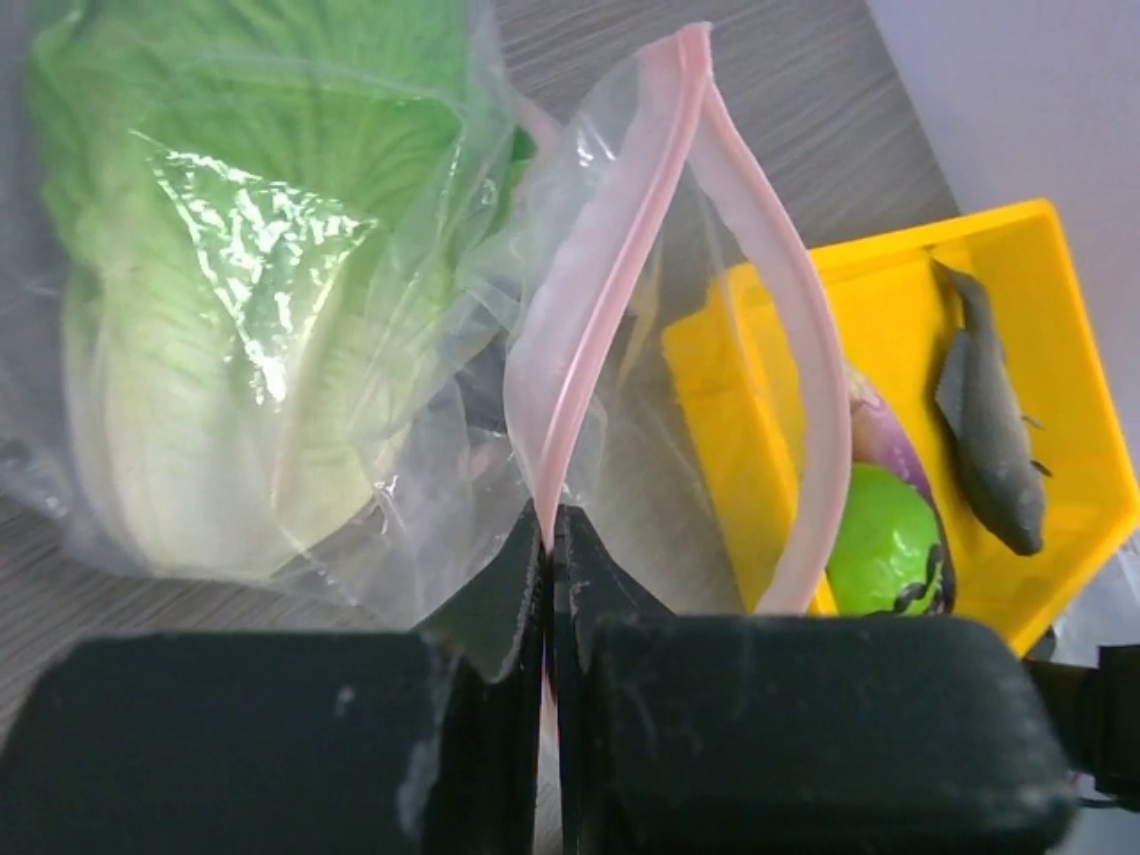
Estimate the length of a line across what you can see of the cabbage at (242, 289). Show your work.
Real span ≈ 13.6 cm
Endpoints: (66, 289), (453, 289)
Apparent span = 453 - 66 = 387 px
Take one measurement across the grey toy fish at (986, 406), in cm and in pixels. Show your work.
Real span ≈ 5.0 cm
Endpoints: (946, 421), (1015, 397)
Apparent span = √((1015 - 946)² + (421 - 397)²) = 73 px
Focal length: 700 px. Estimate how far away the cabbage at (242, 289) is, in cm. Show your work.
Depth = focal length · real span / apparent span = 700 · 13.6 / 387 = 24.6 cm
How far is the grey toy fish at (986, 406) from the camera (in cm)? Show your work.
Depth = focal length · real span / apparent span = 700 · 5.0 / 73 = 47.9 cm
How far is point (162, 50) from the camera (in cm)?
23.9
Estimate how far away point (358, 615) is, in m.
0.262
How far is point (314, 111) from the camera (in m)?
0.270
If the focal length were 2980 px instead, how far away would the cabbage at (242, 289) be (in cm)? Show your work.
Depth = focal length · real span / apparent span = 2980 · 13.6 / 387 = 104.7 cm
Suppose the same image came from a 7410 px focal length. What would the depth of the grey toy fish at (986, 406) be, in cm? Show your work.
Depth = focal length · real span / apparent span = 7410 · 5.0 / 73 = 507.5 cm
